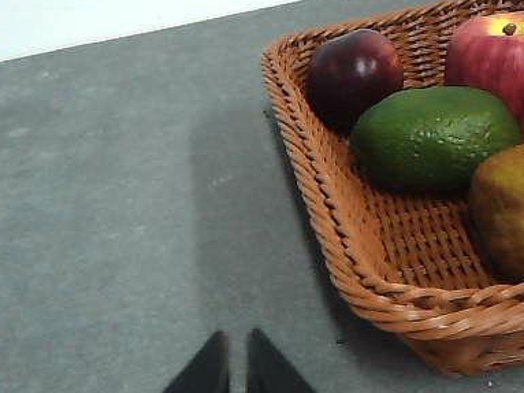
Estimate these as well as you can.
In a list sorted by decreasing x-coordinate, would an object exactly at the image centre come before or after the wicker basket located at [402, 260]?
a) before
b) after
b
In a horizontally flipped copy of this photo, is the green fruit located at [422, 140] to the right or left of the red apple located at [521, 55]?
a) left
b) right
b
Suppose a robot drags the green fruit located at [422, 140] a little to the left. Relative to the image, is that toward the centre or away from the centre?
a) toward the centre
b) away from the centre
a
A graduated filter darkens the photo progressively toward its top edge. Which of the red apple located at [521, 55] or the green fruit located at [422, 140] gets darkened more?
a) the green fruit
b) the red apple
b
